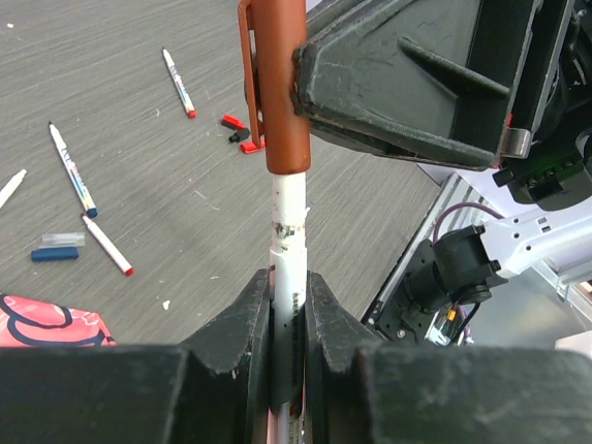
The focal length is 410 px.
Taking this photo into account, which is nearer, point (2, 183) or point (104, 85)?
point (2, 183)

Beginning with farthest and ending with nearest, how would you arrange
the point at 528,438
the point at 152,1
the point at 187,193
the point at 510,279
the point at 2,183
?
the point at 510,279 → the point at 152,1 → the point at 187,193 → the point at 2,183 → the point at 528,438

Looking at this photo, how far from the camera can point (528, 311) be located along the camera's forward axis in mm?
699

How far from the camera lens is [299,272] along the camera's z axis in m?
0.106

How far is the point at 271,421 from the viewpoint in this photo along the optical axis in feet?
0.371

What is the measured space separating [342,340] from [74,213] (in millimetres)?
439

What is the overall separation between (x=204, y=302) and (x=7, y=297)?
18.7cm

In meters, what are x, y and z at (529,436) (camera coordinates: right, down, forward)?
(0.018, 0.016, 0.030)

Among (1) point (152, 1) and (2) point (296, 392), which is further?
(1) point (152, 1)

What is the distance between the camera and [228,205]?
0.535 m

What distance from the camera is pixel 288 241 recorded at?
0.103m

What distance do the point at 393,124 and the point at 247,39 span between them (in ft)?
0.137

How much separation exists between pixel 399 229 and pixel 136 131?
417 millimetres

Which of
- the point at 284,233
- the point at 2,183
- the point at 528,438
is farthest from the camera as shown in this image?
the point at 2,183

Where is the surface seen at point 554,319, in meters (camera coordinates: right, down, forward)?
(0.463, 0.175, 0.720)

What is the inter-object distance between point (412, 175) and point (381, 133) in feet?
2.184

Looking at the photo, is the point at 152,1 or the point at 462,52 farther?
the point at 152,1

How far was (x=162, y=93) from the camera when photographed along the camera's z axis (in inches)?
22.69

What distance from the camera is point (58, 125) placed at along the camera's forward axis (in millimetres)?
482

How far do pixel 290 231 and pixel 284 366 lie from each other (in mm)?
38

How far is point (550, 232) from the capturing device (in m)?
0.434

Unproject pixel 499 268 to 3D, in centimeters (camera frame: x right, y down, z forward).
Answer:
(23.3, 5.4, 46.3)

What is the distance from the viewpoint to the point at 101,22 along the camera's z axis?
1.939 ft
